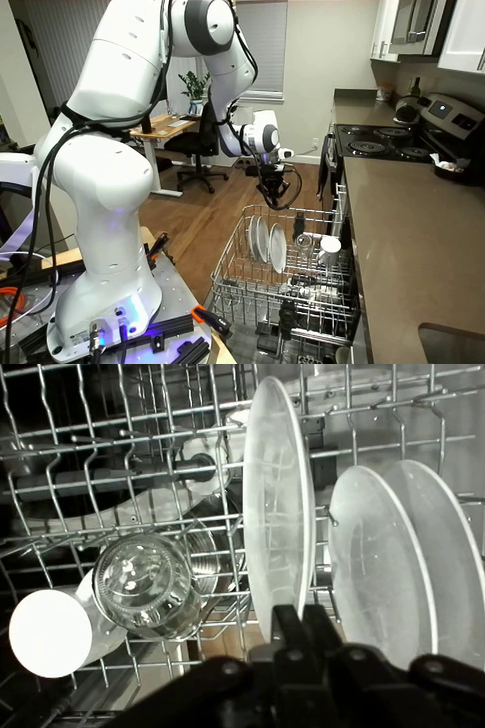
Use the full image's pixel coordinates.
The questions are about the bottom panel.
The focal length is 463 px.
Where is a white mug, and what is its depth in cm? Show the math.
Pixel: (50, 634)
Opposite edges: (43, 590), (82, 666)
Size in the image = √((82 - 43)² + (666 - 590)²) = 85 px
True size ≈ 7.8 cm
Depth = focal length · true size / size in the image = 463 · 7.8 / 85 = 42.5 cm
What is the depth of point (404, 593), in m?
0.319
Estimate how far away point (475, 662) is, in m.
0.285
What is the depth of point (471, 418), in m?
0.749
